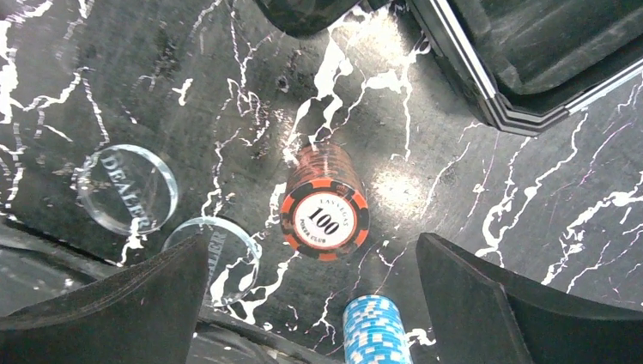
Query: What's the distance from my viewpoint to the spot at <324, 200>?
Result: Roughly 6.3 in
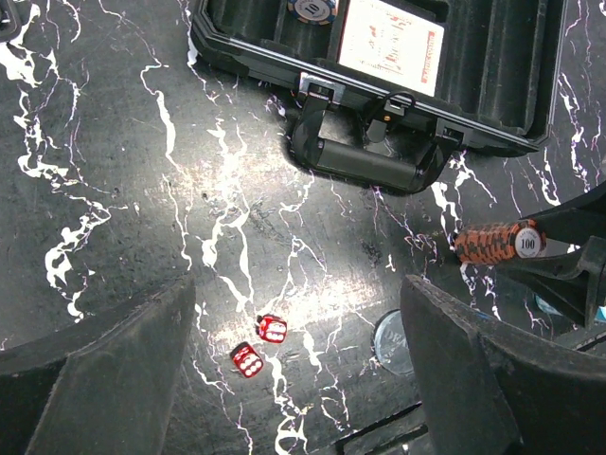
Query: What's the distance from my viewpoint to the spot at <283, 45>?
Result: Roughly 11.9 in
